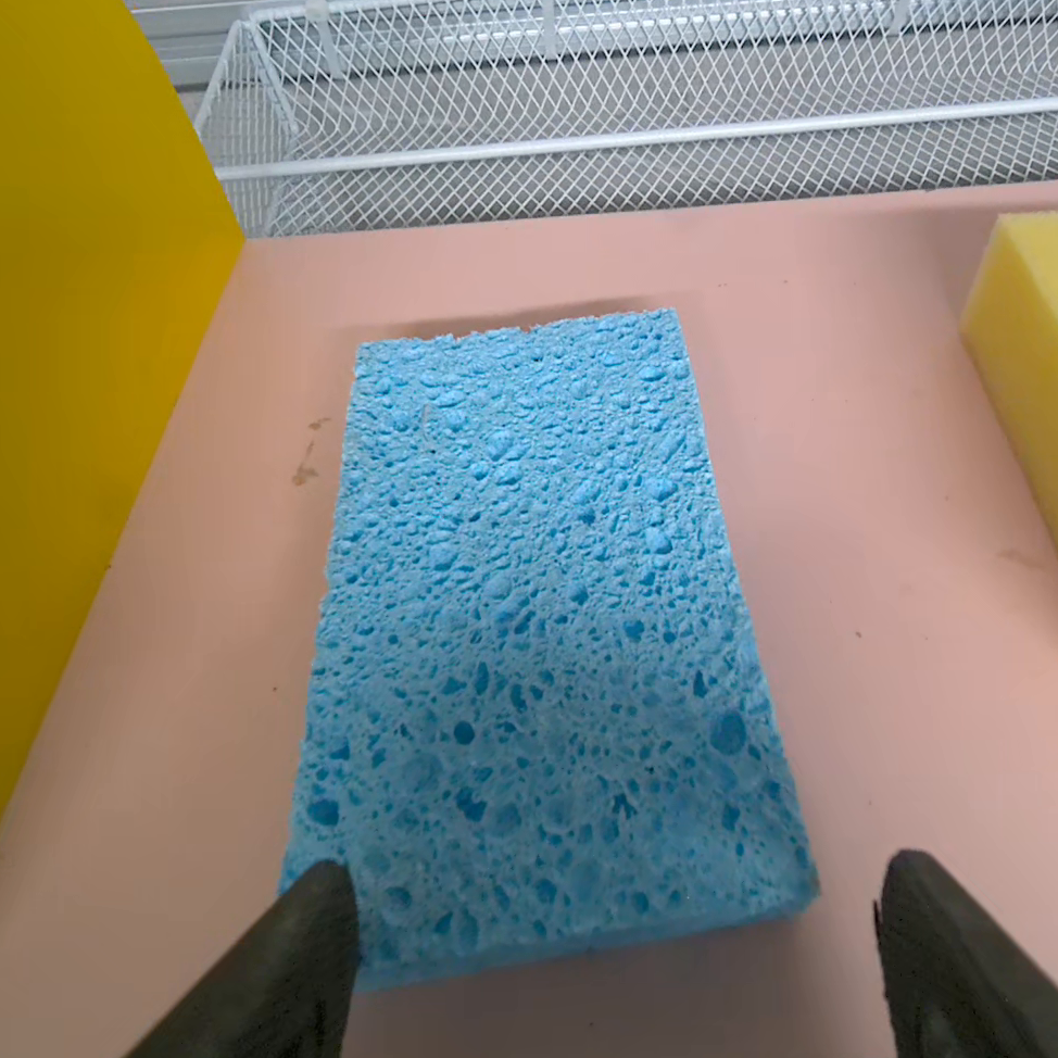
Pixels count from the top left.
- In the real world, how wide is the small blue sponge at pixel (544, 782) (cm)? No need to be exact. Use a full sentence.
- The small blue sponge at pixel (544, 782) measures 7 cm across.
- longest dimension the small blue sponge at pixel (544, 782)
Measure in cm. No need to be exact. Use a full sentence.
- A ruler laid along the small blue sponge at pixel (544, 782) would read about 12 cm.
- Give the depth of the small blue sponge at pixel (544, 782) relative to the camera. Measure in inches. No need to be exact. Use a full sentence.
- The depth of the small blue sponge at pixel (544, 782) is 4 in.
